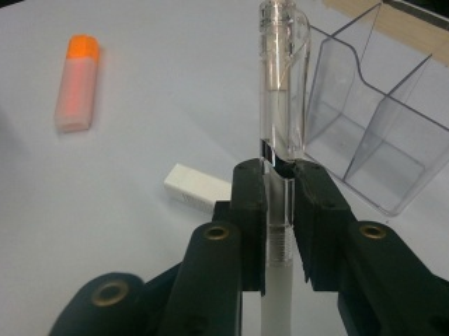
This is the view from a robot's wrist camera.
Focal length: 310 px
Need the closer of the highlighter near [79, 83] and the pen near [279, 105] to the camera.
the pen
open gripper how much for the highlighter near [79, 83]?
0.029 m
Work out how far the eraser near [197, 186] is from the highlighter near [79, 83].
0.156 m
